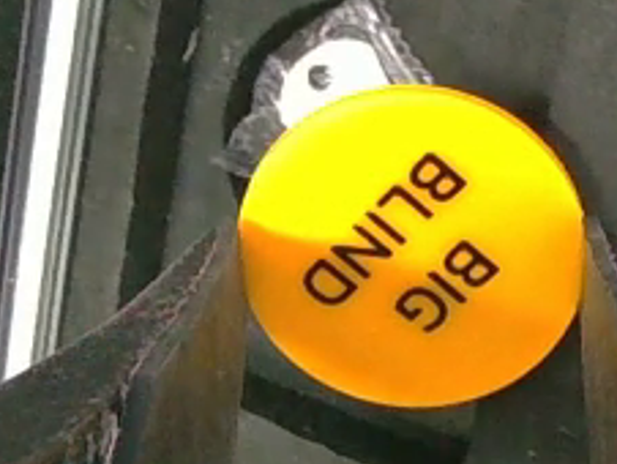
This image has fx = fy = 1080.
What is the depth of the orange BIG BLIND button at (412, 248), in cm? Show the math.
Real size: about 4.6 cm
Edges: (412, 85), (412, 405)
Size in pixels = 405 - 85 = 320 px
Depth = focal length * real size / size in pixels = 1080 * 4.6 / 320 = 15.5 cm
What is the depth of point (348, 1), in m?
0.182
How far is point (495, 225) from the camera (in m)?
0.146
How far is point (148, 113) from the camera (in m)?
0.184
